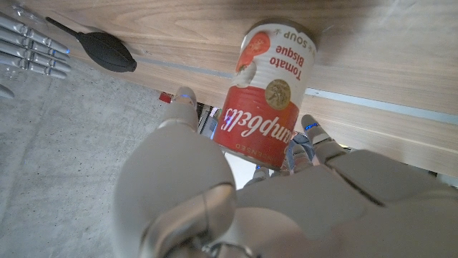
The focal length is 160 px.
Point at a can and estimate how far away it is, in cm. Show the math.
Location: (260, 113)
Endpoints: (246, 158), (288, 20)
Size in pixels = √((288 - 246)² + (158 - 20)²) = 144 px
Actual size ≈ 10.0 cm
Distance from the camera = focal length · actual size / size in pixels = 160 · 10.0 / 144 = 11.1 cm
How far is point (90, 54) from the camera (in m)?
0.268
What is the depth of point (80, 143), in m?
0.790
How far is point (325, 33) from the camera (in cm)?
11.7
